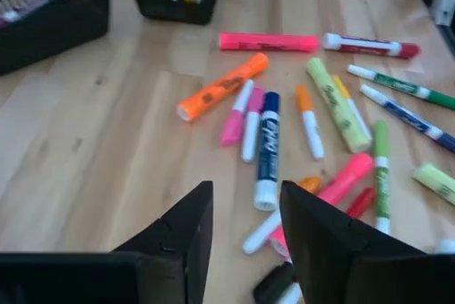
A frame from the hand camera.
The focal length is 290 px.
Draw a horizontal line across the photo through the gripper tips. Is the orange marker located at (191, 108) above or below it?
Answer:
The orange marker located at (191, 108) appears above the gripper tips in the photo.
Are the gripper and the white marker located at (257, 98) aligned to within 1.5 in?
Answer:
Yes
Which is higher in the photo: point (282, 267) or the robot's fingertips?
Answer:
The robot's fingertips are higher in the photo.
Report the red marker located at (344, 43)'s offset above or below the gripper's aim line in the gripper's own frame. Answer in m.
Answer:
The gripper's vertical error to the red marker located at (344, 43), expressed in its own frame, is 0.05 m up.
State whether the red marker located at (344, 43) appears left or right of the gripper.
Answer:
It's right for the red marker located at (344, 43).
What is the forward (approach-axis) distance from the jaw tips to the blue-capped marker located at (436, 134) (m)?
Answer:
About 0.17 m, forward only.
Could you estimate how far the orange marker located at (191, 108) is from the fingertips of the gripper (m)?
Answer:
0.17 m, roughly.
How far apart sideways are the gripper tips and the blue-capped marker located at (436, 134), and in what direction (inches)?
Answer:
For the blue-capped marker located at (436, 134): 8 in right.
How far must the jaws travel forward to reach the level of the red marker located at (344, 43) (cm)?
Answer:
Looks like 27 cm.
